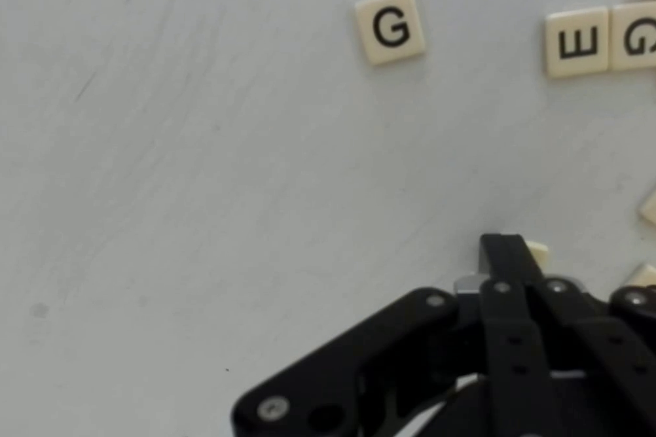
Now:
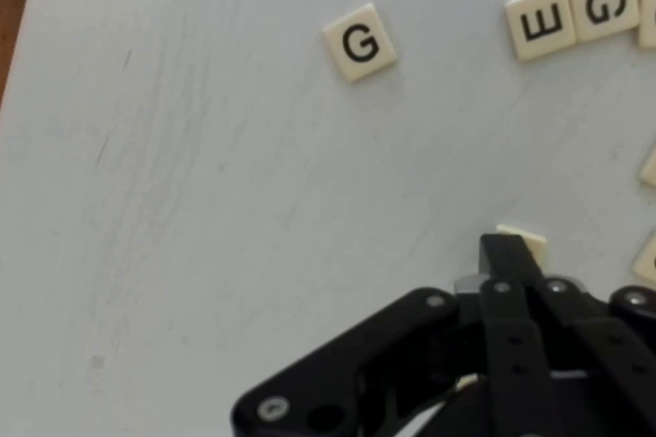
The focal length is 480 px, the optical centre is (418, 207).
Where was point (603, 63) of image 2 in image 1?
[628, 95]
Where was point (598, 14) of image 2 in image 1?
[634, 46]
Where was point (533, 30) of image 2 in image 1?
[569, 49]
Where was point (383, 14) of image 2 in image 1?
[421, 2]
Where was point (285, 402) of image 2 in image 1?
on the gripper
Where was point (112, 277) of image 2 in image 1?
[73, 224]
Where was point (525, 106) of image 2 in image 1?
[544, 123]
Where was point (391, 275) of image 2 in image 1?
[375, 269]
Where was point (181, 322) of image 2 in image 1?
[142, 283]
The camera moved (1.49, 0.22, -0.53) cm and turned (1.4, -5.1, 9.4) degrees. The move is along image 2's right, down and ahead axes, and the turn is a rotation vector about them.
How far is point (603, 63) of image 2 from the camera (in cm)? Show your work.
In image 1: (628, 95)
Lens distortion: small
With the camera's turn undone = (628, 95) rotated by (-1.4, 5.1, -9.4) degrees = (658, 65)
Disparity in x = 658 - 603 = 55 px
Pixels from centre = 658 - 418 = 240 px
Depth = (focal length × move right - pixels from centre × move ahead) / disparity = (480 × 1.49 - 240 × (-0.53)) / 55 = (715.2 - (-127.2)) / 55 = 842.4 / 55 = 15.3 cm
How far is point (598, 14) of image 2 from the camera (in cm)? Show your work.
In image 1: (634, 46)
Lens distortion: small
With the camera's turn undone = (634, 46) rotated by (-1.4, 5.1, -9.4) degrees = (655, 15)
Disparity in x = 655 - 598 = 57 px
Pixels from centre = 655 - 418 = 237 px
Depth = (focal length × move right - pixels from centre × move ahead) / disparity = (480 × 1.49 - 237 × (-0.53)) / 57 = (715.2 - (-125.61)) / 57 = 840.81 / 57 = 14.8 cm
